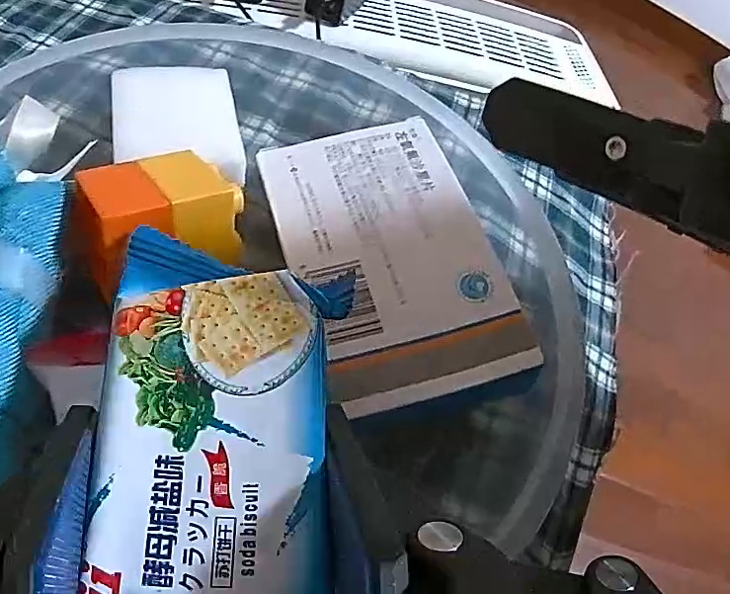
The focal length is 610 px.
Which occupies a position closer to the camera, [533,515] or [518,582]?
[518,582]

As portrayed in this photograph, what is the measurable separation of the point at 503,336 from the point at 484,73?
1.458 feet

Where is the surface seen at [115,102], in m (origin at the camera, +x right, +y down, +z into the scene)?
(-0.083, -0.067, 0.188)

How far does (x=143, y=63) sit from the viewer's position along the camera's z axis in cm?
20.9

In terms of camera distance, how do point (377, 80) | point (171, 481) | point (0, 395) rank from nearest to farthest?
1. point (171, 481)
2. point (0, 395)
3. point (377, 80)

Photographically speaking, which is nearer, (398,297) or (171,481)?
(171,481)

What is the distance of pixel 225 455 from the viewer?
0.338 feet

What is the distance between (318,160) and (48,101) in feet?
0.332

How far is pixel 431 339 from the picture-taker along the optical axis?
169 millimetres

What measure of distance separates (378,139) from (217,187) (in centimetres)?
6.6

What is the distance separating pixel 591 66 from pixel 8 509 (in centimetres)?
69.6

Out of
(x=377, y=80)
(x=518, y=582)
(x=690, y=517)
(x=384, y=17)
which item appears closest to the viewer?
(x=518, y=582)

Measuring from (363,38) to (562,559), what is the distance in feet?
1.572

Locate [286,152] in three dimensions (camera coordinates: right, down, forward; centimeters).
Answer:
(-2.6, -4.9, 20.4)

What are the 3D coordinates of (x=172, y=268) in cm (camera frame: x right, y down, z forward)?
(-4.2, -0.6, 12.9)

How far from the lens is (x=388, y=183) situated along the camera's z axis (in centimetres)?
19.7

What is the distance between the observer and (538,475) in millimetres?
151

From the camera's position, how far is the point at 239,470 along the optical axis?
0.102 m

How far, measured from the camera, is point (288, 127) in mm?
243

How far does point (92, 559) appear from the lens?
0.087m

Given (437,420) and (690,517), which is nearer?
(437,420)

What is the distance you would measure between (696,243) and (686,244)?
4.8cm

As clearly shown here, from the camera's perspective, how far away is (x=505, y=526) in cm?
14.1
